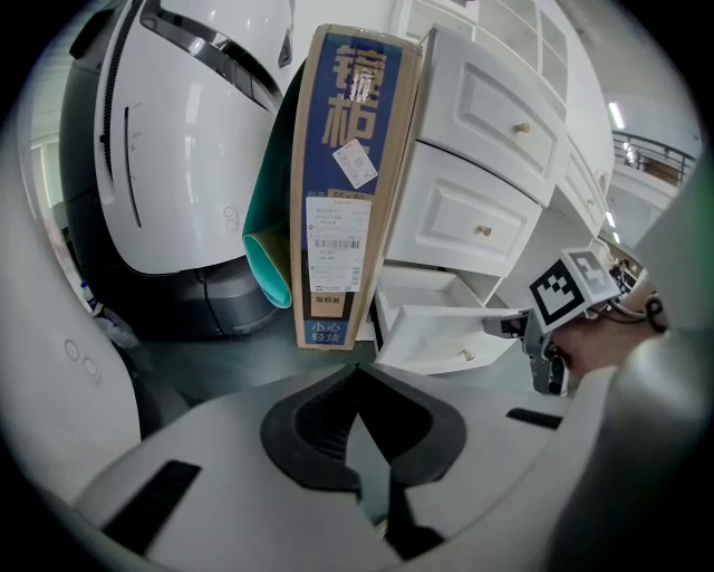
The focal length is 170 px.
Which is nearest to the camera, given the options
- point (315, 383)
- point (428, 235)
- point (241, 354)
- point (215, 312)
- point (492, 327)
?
point (315, 383)

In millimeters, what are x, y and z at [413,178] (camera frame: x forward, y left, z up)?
(241, -95, 172)

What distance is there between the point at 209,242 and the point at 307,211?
224 mm

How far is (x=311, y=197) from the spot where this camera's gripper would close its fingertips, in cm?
22.8

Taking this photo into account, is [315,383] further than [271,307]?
No

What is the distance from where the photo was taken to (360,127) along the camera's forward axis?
0.584 ft

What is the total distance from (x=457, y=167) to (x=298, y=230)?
0.29m

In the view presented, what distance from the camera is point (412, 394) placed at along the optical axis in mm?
67

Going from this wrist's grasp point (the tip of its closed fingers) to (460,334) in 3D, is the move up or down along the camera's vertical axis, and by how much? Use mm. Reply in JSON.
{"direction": "down", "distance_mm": 37}

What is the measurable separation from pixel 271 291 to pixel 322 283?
4.21 inches

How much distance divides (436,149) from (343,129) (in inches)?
5.91

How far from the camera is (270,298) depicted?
12.88 inches

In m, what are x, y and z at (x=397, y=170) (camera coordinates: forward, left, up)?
(0.219, -0.063, 0.168)

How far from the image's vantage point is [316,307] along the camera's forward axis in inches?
14.34

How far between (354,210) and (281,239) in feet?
0.63

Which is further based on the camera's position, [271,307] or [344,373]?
[271,307]

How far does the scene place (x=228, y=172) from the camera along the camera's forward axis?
235 mm

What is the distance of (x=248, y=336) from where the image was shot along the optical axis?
1.430ft

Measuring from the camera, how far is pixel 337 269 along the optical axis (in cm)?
31.2

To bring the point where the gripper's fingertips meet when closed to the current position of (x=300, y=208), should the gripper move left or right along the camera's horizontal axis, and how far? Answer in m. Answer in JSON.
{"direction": "left", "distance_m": 0.090}

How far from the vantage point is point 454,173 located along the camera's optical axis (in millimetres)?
234

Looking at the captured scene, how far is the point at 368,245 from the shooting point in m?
0.29

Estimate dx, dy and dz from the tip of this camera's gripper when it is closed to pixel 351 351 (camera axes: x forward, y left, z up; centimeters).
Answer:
(37.4, 1.7, -15.0)

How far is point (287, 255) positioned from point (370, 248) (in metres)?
0.18

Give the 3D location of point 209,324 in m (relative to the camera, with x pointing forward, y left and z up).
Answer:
(0.347, 0.374, -0.105)

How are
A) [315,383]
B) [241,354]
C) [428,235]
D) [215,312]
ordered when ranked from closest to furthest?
[315,383], [428,235], [215,312], [241,354]

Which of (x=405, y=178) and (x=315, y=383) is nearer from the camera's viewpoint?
(x=315, y=383)
